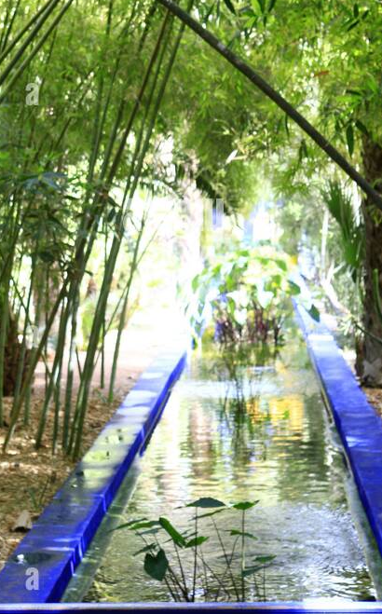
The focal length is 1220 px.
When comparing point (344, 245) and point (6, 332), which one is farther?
point (344, 245)

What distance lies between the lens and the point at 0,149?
21.3 ft

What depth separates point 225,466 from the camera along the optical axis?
23.0ft

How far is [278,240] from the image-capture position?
31.4 meters

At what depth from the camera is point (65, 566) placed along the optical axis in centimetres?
472

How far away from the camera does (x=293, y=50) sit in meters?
8.00

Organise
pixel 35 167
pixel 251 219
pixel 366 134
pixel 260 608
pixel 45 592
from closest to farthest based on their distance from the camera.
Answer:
pixel 260 608 → pixel 45 592 → pixel 35 167 → pixel 366 134 → pixel 251 219

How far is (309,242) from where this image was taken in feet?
99.5

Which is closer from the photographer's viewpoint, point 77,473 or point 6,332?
point 77,473

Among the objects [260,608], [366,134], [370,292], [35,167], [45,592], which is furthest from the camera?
[370,292]

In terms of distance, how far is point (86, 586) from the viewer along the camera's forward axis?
484 centimetres

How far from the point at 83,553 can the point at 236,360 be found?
6.98 m

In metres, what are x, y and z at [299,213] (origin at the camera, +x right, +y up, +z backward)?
(2.41, 2.07, -27.10)

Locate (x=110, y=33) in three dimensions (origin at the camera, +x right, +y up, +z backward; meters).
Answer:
(-0.47, 1.59, -7.04)

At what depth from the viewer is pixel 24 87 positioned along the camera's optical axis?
6.90 m

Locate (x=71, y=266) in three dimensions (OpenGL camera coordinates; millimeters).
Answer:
(-660, 221, -6730)

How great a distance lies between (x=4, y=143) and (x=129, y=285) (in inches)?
91.1

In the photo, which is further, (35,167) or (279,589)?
(35,167)

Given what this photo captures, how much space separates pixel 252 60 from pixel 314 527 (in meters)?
4.42

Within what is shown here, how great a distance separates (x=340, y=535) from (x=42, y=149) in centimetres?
291

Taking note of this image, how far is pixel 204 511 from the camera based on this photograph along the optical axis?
588cm

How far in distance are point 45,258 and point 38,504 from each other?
54.3 inches

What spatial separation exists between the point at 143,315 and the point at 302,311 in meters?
2.85
